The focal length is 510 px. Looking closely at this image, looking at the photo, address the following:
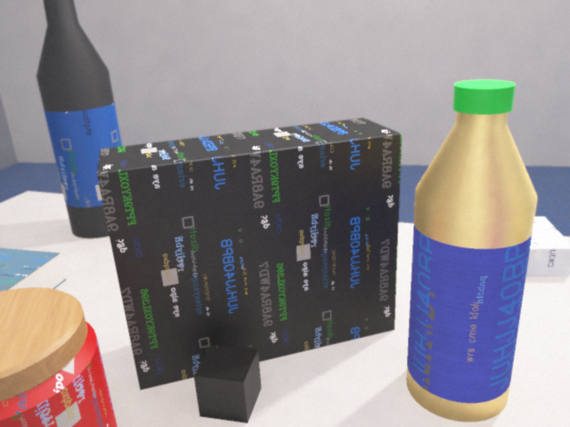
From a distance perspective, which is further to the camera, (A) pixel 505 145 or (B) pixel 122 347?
(B) pixel 122 347

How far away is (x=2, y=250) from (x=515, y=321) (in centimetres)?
47.1

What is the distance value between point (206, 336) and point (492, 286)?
191 mm

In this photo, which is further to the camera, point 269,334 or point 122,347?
point 122,347

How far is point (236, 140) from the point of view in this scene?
350 mm

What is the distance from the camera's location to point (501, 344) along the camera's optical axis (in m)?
0.30

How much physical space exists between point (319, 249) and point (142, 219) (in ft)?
0.40

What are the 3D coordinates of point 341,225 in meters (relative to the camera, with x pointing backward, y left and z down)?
(-0.358, -0.040, 0.008)

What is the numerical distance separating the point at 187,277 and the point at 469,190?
0.18 meters

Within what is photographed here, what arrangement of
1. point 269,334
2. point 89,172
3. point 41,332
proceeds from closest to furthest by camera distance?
point 41,332, point 269,334, point 89,172

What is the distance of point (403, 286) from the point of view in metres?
0.47

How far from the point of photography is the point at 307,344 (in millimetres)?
386

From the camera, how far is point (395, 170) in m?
0.35

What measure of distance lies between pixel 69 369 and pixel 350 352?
0.21m

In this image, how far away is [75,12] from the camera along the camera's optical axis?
0.54 meters

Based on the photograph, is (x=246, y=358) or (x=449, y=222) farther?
(x=246, y=358)

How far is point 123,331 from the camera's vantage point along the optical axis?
0.42 meters

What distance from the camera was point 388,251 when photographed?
14.86 inches

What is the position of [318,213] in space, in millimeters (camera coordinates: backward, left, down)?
(-349, -23, 0)

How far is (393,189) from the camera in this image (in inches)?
14.15

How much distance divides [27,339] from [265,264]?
15.7cm

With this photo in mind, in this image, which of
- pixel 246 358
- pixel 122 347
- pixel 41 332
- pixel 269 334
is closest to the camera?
pixel 41 332

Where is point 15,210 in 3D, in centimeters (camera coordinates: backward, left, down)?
(-70.7, 37.3, -0.4)
